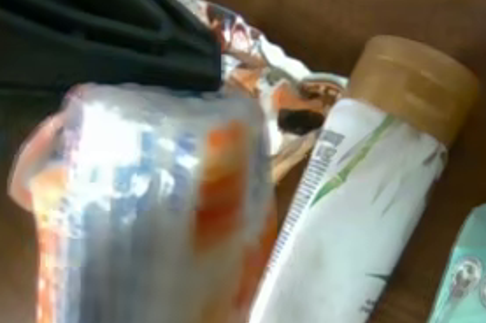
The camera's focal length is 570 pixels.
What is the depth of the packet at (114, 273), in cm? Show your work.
Real size ≈ 3.3 cm
Edges: (40, 250), (232, 310)
Apparent size = √((232 − 40)² + (310 − 250)²) = 201 px
Depth = focal length × real size ÷ apparent size = 570 × 3.3 ÷ 201 = 9.4 cm
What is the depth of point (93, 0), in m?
0.112
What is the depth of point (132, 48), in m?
0.105
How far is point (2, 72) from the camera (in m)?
0.090
